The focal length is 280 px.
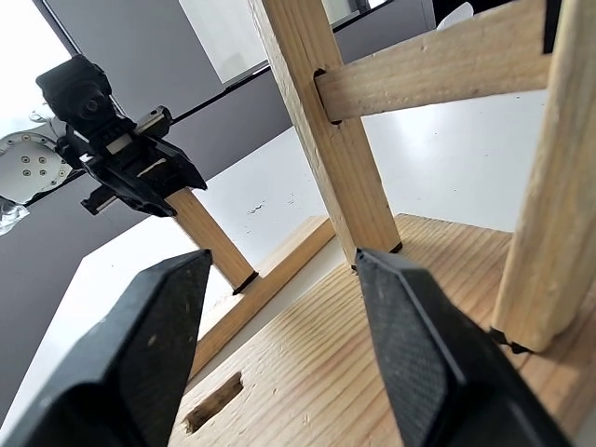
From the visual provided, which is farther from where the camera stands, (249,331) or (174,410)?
(249,331)

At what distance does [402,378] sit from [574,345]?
0.283ft

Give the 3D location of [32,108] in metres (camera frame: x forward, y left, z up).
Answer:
(0.259, 0.240, 0.122)

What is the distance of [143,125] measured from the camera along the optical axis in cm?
22.8

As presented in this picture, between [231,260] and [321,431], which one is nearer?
[321,431]

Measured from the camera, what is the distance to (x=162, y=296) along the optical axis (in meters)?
0.07

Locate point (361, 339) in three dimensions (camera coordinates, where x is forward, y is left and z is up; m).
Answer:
(0.149, -0.037, -0.053)

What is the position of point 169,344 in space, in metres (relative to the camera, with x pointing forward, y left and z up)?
(0.074, 0.032, -0.027)

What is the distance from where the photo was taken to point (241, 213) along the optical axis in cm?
47.5

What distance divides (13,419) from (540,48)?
47.9 centimetres

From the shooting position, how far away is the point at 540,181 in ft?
0.26

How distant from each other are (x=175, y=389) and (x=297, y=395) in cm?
8.1

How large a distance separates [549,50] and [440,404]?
0.305ft

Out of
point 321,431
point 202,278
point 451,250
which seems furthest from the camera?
point 451,250

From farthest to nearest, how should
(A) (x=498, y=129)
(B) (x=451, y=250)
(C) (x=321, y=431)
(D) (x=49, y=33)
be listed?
(D) (x=49, y=33), (A) (x=498, y=129), (B) (x=451, y=250), (C) (x=321, y=431)

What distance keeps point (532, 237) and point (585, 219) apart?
13 millimetres

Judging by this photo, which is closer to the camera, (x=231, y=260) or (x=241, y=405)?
(x=241, y=405)

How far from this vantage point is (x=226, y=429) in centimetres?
14.3

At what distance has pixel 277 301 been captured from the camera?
0.24 m

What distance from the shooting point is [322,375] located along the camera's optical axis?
0.470 feet

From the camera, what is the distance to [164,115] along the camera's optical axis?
236 millimetres

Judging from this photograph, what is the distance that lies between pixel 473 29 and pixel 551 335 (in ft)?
0.36

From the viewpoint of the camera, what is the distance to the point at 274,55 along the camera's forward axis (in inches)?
6.11
